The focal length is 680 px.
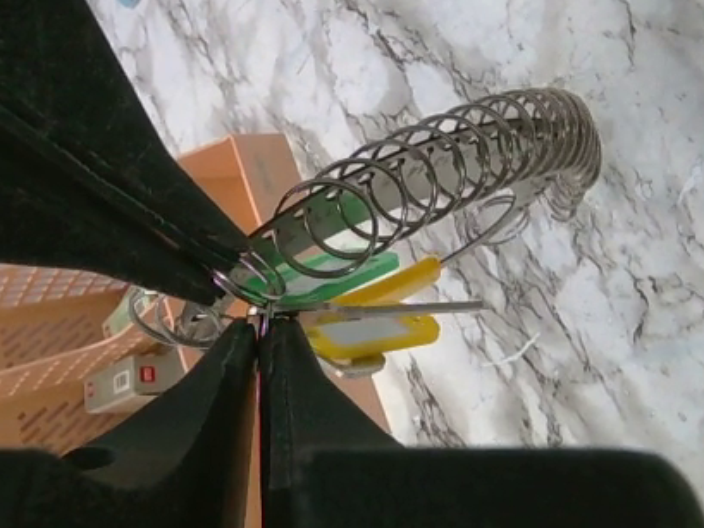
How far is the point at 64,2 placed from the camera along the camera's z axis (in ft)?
0.269

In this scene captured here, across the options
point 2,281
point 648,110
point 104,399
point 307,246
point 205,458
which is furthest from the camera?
point 104,399

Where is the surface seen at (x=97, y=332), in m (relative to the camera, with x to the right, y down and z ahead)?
(-0.250, 0.068, 0.644)

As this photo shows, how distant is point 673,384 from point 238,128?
33.8 cm

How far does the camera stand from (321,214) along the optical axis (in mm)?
144

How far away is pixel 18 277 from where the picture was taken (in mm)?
531

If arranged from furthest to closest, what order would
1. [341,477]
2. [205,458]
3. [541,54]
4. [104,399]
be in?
[104,399]
[541,54]
[205,458]
[341,477]

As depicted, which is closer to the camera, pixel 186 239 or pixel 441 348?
pixel 186 239

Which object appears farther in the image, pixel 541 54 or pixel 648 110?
pixel 541 54

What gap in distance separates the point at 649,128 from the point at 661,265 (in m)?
0.055

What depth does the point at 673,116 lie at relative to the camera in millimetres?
268

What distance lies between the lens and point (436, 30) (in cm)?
34.6

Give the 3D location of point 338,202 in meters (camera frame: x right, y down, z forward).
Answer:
(-0.003, -0.013, 0.143)

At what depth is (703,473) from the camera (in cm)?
27.9

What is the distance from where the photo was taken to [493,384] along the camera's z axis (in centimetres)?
35.1

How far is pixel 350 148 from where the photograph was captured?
0.407 meters

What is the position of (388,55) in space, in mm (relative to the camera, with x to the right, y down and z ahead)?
(20, -115, 374)

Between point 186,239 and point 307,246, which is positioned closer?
point 186,239

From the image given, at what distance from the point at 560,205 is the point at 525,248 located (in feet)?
0.112

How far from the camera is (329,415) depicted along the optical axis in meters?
0.090

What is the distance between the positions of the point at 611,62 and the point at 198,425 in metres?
0.255

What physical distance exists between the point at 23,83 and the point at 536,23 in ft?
0.878

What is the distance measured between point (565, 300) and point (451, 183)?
0.174 m
